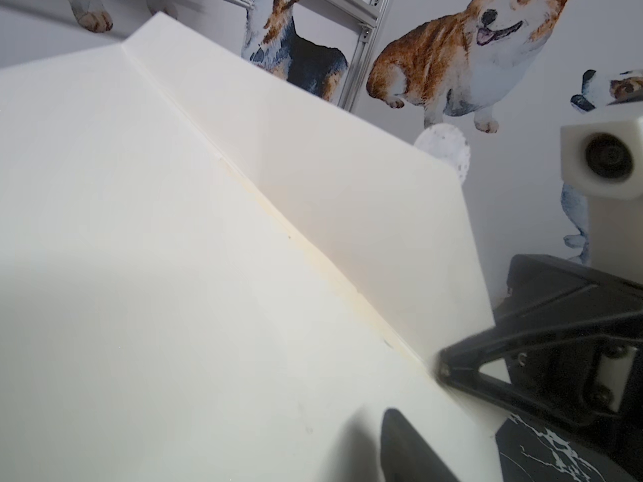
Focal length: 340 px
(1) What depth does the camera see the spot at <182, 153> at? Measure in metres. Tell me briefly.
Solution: The distance between the lens and the spot at <182, 153> is 0.101 m.
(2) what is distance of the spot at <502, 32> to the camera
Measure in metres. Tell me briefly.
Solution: The camera sees the spot at <502, 32> at a depth of 0.672 m.
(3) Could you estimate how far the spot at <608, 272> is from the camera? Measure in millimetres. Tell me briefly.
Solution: From where the picture was taken, the spot at <608, 272> is about 168 mm away.
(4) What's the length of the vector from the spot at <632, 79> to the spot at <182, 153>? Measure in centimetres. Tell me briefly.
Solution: As the crow flies, the spot at <632, 79> to the spot at <182, 153> is 74.2 cm.
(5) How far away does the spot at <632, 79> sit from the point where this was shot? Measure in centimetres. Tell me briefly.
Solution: The spot at <632, 79> lies at roughly 58.9 cm from the camera.
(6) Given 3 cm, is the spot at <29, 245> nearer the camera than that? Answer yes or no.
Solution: No
